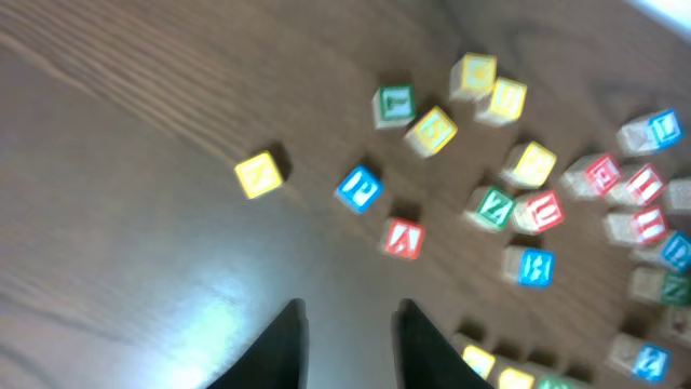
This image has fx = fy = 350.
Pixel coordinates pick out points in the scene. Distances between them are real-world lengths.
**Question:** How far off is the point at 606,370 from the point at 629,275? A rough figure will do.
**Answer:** That's roughly 101mm.

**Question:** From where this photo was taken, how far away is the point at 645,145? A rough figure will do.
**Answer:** It's about 341mm away.

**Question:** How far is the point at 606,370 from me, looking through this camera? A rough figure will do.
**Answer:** Close to 357mm.

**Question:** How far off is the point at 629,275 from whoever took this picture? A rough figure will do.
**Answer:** Around 359mm.

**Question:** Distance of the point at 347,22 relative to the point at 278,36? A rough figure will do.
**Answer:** 67mm or so.

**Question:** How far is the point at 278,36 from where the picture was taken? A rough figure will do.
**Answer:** Estimated at 328mm.

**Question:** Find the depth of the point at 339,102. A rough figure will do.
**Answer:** It's roughly 333mm from the lens.

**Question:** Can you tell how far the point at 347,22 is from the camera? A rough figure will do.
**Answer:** Roughly 334mm.

